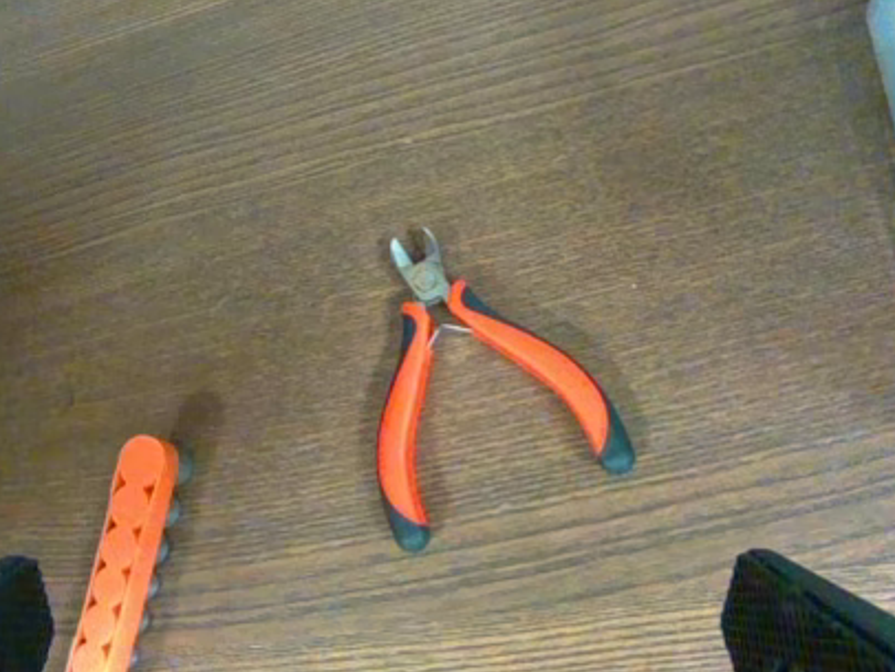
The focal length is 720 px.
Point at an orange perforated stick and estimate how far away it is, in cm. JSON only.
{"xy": [148, 465], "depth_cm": 25.2}
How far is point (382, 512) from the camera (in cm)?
24.4
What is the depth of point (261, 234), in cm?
29.0
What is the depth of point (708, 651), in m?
0.204
